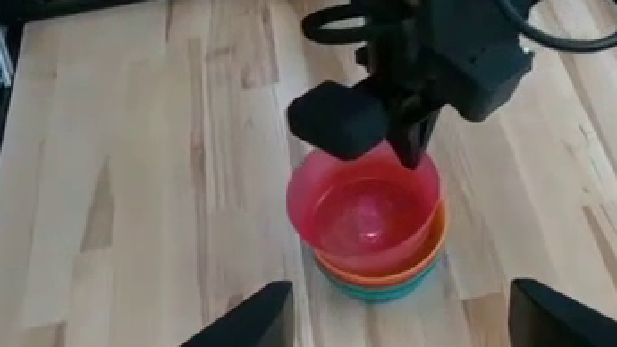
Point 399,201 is 9.0 cm above the table.
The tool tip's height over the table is 38.8 cm.
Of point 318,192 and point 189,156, point 318,192 is higher.
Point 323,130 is 20.4 cm above the table.
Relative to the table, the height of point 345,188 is 9.3 cm.
